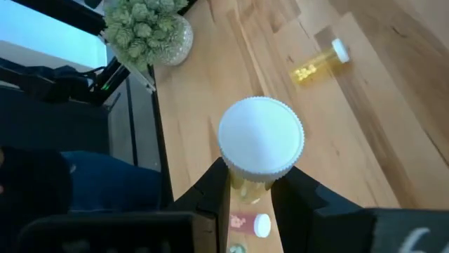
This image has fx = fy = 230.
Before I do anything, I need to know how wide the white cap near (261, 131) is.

0.026 metres

